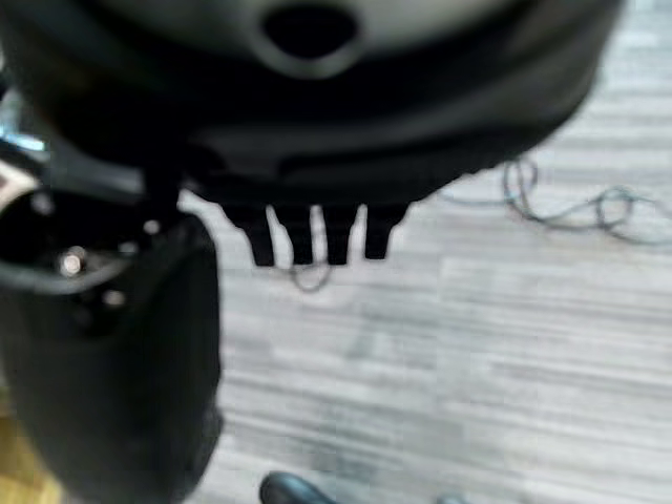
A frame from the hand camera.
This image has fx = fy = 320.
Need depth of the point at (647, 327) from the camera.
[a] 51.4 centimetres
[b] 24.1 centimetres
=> [a] 51.4 centimetres
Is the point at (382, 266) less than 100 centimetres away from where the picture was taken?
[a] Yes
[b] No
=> [a] Yes
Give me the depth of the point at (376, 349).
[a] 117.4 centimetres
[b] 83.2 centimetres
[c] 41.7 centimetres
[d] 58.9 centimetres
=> [d] 58.9 centimetres
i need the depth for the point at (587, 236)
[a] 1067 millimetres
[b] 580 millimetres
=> [b] 580 millimetres
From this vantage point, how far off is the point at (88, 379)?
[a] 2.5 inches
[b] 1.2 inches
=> [a] 2.5 inches
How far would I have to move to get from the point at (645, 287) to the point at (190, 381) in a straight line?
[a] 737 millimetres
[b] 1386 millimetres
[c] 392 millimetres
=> [a] 737 millimetres
